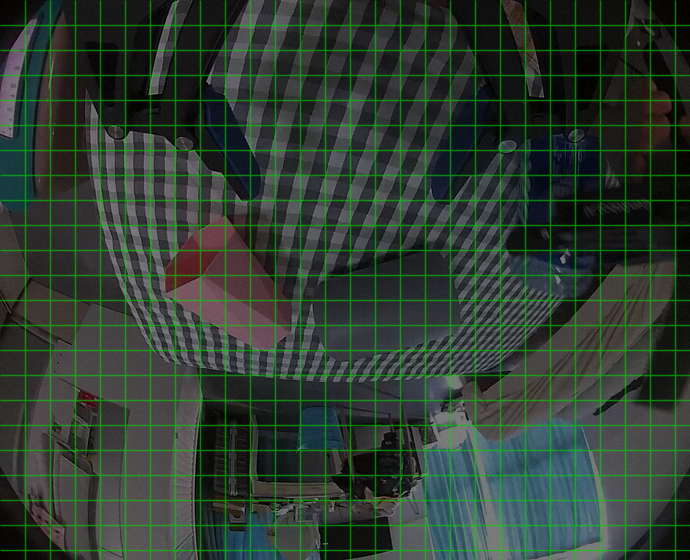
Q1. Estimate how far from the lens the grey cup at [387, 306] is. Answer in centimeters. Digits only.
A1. 18.2

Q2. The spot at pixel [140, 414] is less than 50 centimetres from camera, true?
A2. no

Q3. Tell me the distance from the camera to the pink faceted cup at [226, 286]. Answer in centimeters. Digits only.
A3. 15.1

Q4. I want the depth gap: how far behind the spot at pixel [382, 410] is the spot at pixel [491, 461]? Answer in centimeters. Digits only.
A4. 35.8

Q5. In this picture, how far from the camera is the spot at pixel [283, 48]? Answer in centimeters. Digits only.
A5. 10.8

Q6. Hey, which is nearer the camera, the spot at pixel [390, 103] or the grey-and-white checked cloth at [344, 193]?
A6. spot at pixel [390, 103]

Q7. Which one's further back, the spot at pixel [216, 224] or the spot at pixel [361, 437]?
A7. spot at pixel [361, 437]

